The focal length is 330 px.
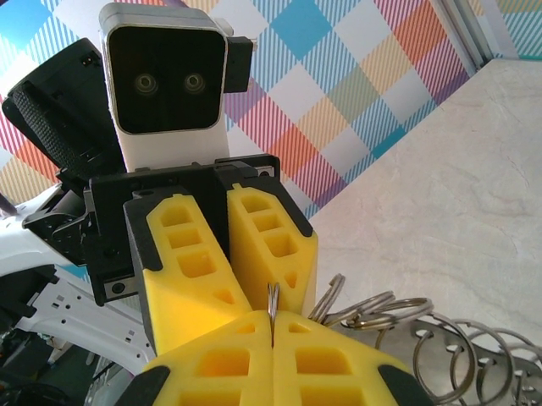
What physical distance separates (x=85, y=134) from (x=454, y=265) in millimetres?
440

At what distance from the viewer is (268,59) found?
63.8 centimetres

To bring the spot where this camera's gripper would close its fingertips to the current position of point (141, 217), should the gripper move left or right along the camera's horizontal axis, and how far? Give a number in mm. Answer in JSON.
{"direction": "left", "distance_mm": 46}

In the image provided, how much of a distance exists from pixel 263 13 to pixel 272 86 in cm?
12.9

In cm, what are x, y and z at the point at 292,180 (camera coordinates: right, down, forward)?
(5.8, -5.4, 75.8)

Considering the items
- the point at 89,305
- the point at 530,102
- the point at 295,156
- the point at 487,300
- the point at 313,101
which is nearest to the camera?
the point at 487,300

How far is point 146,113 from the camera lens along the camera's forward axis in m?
0.139

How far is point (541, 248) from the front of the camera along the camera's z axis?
14.65 inches

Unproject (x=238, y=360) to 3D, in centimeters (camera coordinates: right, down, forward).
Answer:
(-0.6, 3.4, 7.2)

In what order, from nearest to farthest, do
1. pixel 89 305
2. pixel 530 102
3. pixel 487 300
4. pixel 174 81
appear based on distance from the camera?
1. pixel 174 81
2. pixel 487 300
3. pixel 89 305
4. pixel 530 102

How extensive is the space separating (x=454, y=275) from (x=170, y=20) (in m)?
0.439

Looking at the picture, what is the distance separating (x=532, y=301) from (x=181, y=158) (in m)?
0.390

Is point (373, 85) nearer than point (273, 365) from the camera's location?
No

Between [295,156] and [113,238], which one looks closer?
[113,238]

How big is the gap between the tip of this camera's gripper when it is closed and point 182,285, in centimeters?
2.9

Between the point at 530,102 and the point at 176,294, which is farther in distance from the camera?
the point at 530,102

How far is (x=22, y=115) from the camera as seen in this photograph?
0.632 ft

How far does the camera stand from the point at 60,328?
16.43 inches

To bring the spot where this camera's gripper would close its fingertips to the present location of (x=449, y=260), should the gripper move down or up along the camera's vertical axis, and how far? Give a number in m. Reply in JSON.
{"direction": "down", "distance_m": 0.040}

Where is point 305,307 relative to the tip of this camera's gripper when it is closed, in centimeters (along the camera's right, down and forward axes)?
(1.0, -0.3, 0.9)

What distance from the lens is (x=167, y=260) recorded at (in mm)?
104

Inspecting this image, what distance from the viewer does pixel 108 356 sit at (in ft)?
1.484

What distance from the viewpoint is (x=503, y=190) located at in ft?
1.474

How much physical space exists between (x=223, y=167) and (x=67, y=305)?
39.3 centimetres

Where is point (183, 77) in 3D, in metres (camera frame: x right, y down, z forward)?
(-0.033, -0.050, 0.131)

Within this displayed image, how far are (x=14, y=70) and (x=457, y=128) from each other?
2.592ft

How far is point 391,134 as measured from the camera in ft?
2.469
